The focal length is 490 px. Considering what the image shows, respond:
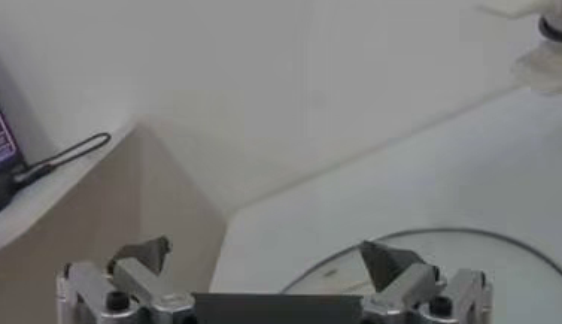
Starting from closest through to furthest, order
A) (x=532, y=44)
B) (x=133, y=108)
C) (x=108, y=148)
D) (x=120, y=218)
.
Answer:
(x=108, y=148) → (x=532, y=44) → (x=133, y=108) → (x=120, y=218)

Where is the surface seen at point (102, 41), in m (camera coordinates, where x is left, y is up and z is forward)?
(0.261, 0.175, 0.685)

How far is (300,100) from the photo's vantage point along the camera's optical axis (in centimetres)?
70.0

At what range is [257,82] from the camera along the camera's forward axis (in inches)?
27.34

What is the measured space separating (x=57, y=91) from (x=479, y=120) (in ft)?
1.97

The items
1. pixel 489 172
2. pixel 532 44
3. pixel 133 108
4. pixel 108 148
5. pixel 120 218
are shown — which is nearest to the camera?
pixel 489 172

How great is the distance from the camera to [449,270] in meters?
0.43

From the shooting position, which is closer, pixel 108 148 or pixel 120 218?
pixel 108 148

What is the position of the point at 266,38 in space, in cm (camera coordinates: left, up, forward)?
(2.2, 17.2, 67.1)

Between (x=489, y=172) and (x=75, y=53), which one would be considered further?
(x=75, y=53)

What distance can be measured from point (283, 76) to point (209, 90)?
0.11 m

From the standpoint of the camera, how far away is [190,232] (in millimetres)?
786

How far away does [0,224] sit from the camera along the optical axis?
0.44m

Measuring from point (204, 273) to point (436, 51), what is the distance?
0.49 m

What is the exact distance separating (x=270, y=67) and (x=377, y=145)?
0.624ft

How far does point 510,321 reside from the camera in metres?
0.36

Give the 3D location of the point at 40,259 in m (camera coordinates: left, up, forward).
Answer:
(0.409, -0.164, 0.817)

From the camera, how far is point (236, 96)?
2.306ft

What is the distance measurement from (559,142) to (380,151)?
0.23m

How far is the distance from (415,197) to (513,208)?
0.11 metres

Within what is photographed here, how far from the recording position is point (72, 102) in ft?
2.36

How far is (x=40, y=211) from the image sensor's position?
461mm

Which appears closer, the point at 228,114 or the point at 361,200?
the point at 361,200
